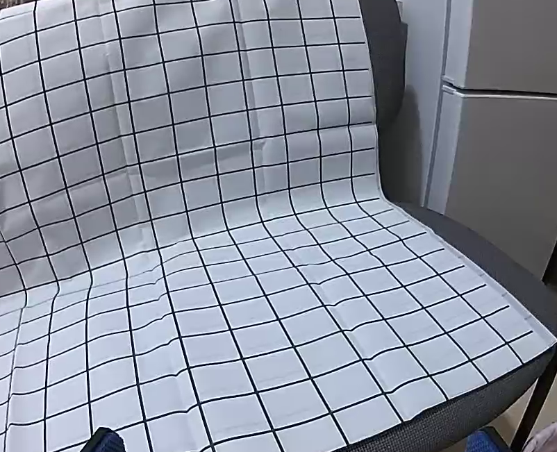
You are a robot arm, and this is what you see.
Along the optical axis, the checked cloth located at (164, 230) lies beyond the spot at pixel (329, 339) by 16.9 cm.
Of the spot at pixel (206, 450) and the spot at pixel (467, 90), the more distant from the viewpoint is the spot at pixel (467, 90).
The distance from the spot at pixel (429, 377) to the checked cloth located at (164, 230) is 36.3 cm.
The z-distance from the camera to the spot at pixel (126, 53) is 43.9 cm.
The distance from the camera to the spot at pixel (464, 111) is 60.9 cm.
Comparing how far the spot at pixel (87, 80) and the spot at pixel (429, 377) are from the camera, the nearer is the spot at pixel (429, 377).
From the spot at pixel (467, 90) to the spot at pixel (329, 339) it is 46.7 cm.
